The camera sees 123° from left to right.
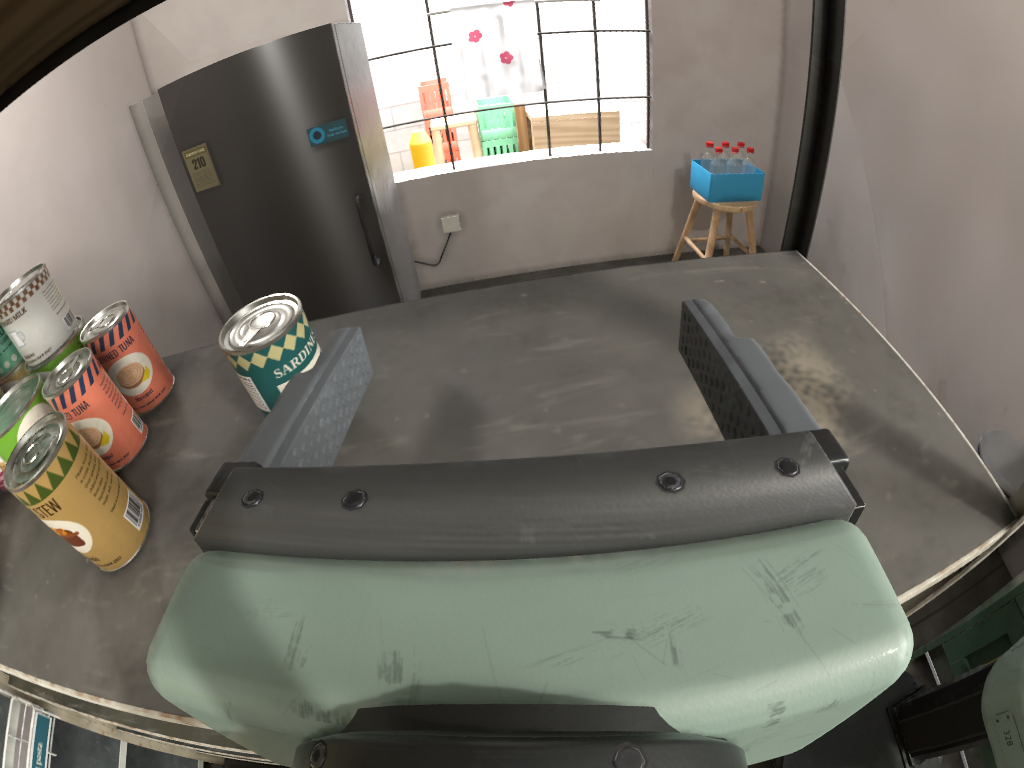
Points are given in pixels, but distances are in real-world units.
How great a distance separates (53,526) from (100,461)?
5.3cm

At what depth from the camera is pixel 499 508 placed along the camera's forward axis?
70 mm

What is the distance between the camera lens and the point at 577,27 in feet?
9.90

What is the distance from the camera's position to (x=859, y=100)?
1271 millimetres

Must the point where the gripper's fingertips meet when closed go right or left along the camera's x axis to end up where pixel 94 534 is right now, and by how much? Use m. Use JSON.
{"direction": "left", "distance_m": 0.255}

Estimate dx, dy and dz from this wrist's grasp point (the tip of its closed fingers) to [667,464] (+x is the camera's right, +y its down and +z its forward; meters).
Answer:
(0.022, 0.029, -0.090)

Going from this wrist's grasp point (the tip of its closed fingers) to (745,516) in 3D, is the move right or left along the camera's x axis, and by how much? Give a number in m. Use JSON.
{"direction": "right", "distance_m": 0.031}

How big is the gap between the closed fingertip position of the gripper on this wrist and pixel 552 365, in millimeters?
157

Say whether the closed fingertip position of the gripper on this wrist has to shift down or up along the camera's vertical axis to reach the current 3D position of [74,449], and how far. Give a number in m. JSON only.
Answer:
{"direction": "down", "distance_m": 0.054}

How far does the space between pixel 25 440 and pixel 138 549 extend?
0.10 metres

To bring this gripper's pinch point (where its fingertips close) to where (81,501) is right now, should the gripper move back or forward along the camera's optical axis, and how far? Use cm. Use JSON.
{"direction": "forward", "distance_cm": 2.8}

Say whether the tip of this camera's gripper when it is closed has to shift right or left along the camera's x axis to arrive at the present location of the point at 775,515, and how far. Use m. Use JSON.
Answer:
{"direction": "right", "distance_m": 0.036}

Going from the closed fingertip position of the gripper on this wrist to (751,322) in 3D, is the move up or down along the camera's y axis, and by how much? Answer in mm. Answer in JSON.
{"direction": "up", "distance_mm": 30}

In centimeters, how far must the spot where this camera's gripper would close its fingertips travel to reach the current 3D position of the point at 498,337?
18.3

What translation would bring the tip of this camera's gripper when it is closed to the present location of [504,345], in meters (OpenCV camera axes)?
(-0.009, -0.011, 0.175)

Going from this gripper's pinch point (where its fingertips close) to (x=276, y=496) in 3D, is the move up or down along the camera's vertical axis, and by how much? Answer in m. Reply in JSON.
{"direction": "down", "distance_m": 0.036}

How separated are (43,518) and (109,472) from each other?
0.06 m

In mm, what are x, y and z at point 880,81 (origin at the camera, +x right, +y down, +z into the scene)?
(1348, -1106, 1124)

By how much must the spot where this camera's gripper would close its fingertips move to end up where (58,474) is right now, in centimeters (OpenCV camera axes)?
(-25.4, 6.6, 1.3)

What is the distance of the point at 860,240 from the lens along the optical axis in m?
1.53
